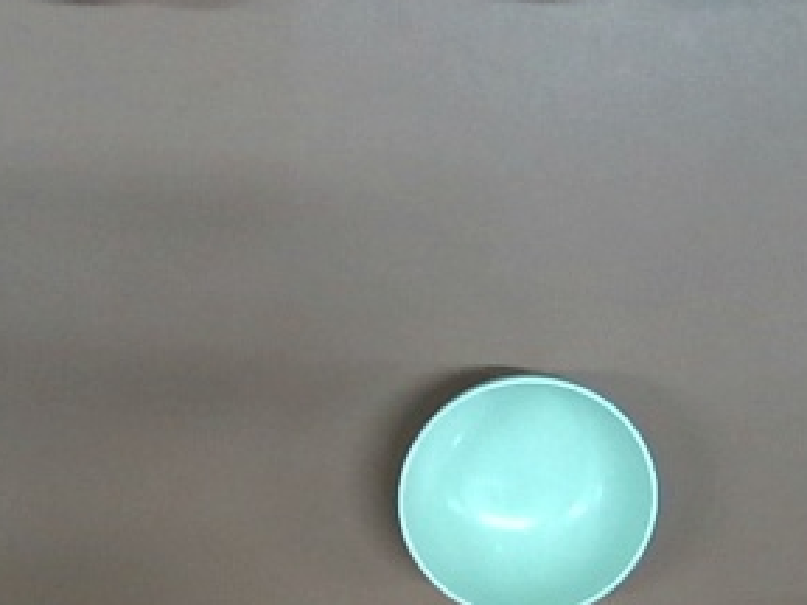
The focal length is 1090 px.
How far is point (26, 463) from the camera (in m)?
0.618
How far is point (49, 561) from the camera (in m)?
0.630
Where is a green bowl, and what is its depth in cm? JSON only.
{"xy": [530, 477], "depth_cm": 61.1}
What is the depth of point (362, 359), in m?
0.603
